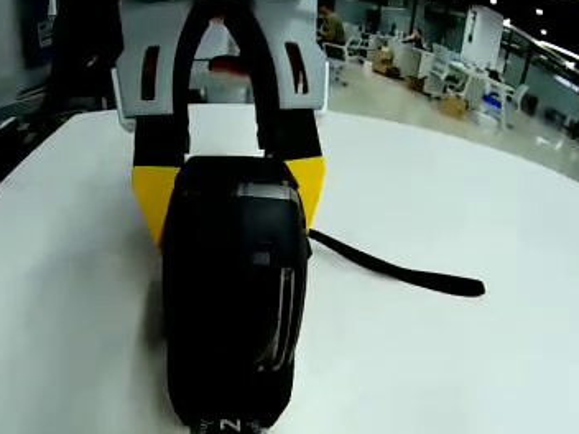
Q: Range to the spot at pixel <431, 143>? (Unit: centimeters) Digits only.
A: 48.2
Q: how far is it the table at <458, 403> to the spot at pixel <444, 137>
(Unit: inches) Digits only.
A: 18.9
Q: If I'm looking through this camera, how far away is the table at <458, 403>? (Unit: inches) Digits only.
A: 5.7
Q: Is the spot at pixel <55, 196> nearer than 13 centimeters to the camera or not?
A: No.
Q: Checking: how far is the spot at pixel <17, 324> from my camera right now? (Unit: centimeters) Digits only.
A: 14.0
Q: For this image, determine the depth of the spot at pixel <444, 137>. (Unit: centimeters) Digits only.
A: 53.1
